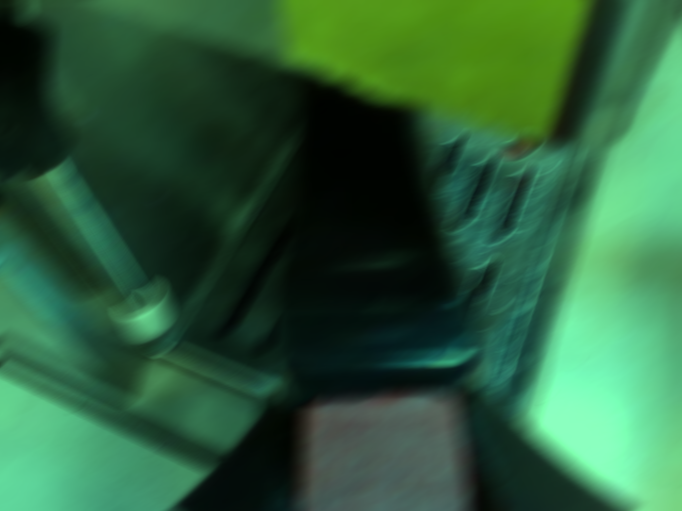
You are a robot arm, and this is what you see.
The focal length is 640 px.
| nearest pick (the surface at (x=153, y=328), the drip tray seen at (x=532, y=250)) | the surface at (x=153, y=328) |
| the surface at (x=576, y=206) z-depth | 26.6 centimeters |
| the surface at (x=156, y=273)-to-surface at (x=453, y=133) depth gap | 7.2 centimeters |
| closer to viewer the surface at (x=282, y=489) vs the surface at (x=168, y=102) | the surface at (x=282, y=489) |
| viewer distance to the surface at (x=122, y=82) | 16.6 centimeters |
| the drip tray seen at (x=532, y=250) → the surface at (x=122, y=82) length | 16.0 centimeters |
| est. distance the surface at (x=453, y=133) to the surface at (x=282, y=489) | 22.4 centimeters |
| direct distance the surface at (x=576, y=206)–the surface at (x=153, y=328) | 17.2 centimeters |
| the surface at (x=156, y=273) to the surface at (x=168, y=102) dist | 5.6 centimeters |
